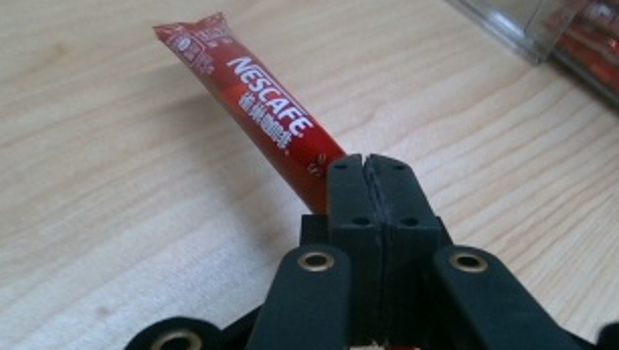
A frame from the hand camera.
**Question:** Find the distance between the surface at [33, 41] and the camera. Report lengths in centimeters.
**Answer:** 18.0 cm or so.

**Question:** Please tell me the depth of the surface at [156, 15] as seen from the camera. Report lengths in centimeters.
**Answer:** About 20.2 cm from the camera.

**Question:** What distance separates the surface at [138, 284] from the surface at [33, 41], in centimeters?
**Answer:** I'd say 11.9 cm.

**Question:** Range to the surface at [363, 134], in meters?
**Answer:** Roughly 0.176 m from the viewpoint.

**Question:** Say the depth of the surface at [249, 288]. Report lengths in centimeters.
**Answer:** Approximately 13.1 cm.

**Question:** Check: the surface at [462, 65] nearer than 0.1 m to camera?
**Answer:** Nope.

